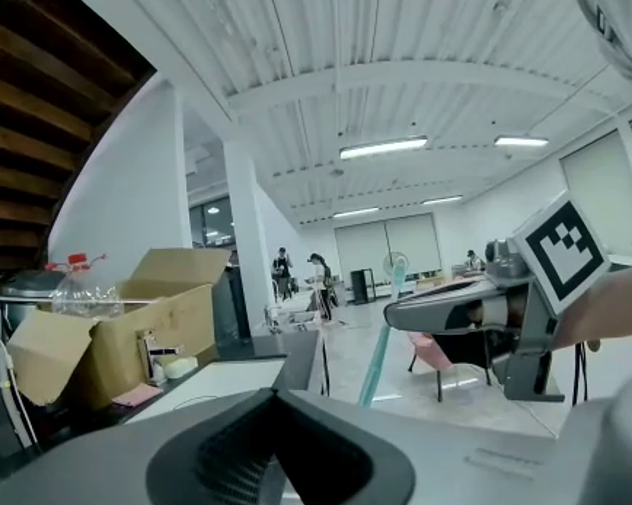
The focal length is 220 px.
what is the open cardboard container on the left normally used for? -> it's normally used for storing or shipping things.
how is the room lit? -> brightly, by ceiling strip lights
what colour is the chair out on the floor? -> pink
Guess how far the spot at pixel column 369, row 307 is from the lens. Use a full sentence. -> Seen from the camera, the spot at pixel column 369, row 307 lies at a depth of 469 cm.
